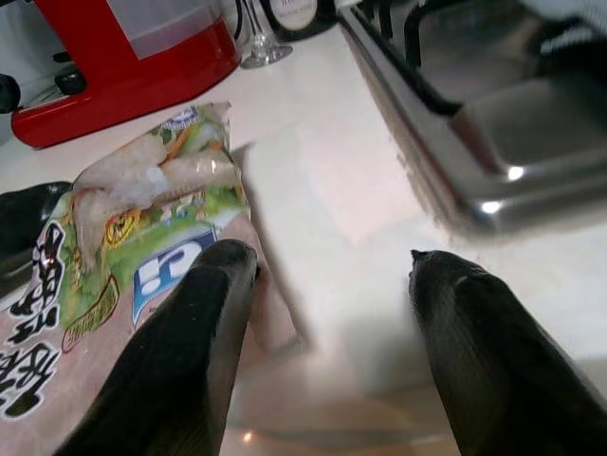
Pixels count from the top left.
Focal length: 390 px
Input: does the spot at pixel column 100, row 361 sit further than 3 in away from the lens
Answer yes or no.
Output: Yes
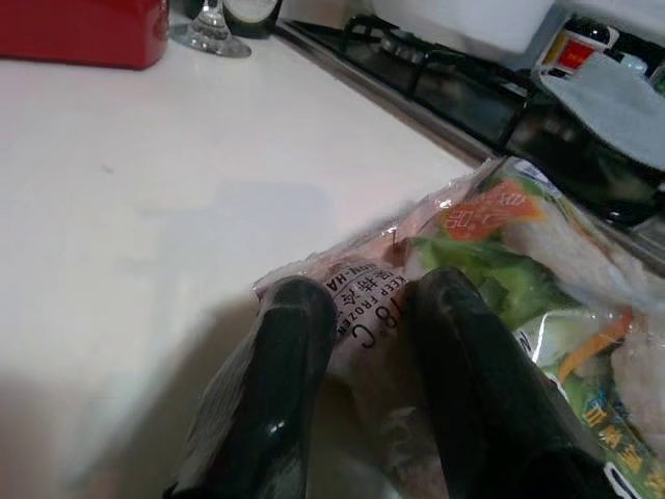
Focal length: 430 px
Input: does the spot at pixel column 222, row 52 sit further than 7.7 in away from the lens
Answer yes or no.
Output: Yes
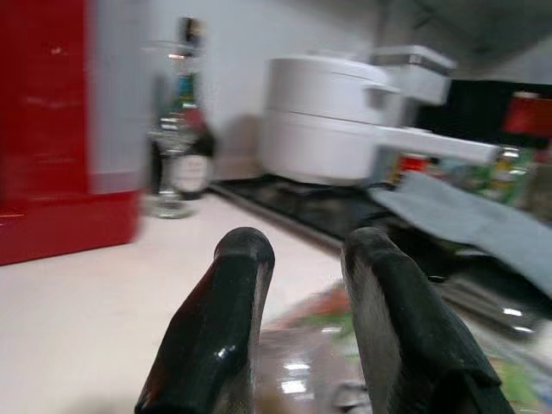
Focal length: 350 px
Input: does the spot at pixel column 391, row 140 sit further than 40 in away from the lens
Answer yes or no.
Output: No
